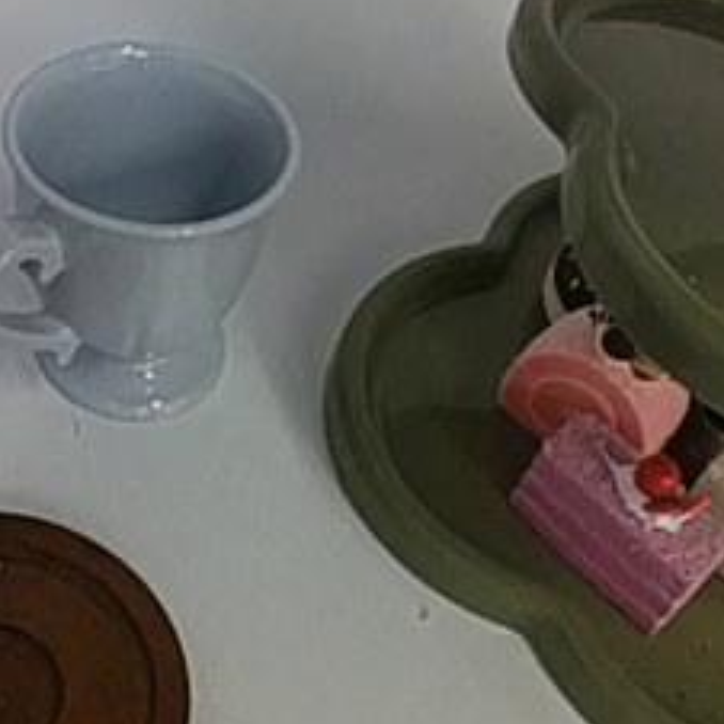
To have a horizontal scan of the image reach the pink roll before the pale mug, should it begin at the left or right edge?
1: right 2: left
1

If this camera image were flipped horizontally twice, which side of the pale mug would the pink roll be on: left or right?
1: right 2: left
1

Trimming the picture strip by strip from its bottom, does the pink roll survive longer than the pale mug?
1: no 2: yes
1

